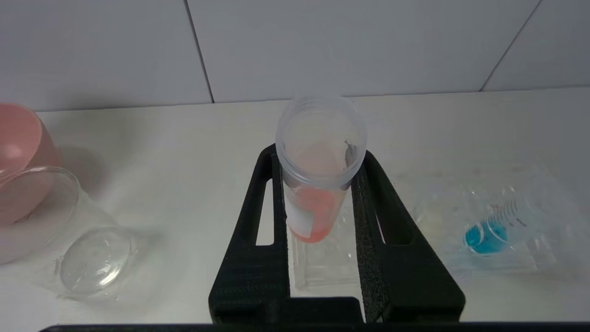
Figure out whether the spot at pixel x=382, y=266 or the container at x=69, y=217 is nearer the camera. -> the spot at pixel x=382, y=266
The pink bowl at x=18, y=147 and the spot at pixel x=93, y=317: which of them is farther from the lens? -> the pink bowl at x=18, y=147
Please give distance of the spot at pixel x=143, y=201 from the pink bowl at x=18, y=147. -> 16.2 cm
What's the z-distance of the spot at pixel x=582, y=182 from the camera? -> 35.7 cm
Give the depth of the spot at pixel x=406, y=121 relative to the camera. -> 41.4 cm
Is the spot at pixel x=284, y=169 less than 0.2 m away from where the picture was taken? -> yes
